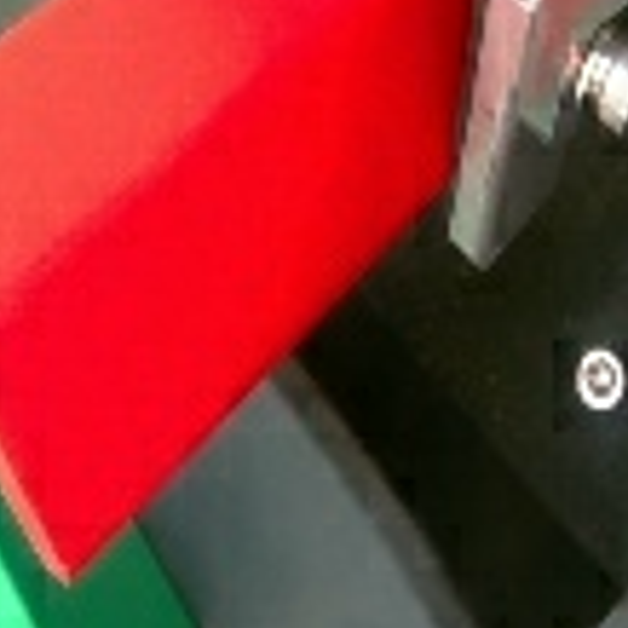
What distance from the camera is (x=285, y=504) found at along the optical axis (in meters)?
0.240

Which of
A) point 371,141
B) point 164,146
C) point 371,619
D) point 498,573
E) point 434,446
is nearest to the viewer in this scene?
point 164,146

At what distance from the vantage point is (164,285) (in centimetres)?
10.7

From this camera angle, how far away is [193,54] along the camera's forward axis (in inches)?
4.28

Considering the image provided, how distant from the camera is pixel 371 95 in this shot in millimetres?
121

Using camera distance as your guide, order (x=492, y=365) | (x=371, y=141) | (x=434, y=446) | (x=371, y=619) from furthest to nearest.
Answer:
(x=371, y=619) > (x=492, y=365) > (x=434, y=446) > (x=371, y=141)

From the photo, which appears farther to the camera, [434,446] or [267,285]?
[434,446]

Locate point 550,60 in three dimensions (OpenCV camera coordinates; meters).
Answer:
(0.030, -0.024, 0.112)

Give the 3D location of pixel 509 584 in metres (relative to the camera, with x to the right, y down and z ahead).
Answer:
(0.034, 0.035, 0.160)

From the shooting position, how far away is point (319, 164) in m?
0.119

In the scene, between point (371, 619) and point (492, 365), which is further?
point (371, 619)

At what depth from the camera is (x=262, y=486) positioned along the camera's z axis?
0.799 ft

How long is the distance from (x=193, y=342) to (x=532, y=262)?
0.346 feet

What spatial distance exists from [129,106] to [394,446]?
0.083 m

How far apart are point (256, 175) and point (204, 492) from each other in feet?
0.501

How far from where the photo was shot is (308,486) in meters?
0.236

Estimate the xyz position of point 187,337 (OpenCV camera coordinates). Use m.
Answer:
(-0.016, 0.002, 0.113)

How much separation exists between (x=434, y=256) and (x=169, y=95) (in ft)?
0.374

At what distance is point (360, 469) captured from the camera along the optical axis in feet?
0.531

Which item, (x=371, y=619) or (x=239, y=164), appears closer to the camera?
(x=239, y=164)

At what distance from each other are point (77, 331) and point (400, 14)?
2.07 inches

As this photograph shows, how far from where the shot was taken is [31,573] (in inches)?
8.98

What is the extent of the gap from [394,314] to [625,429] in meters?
0.056
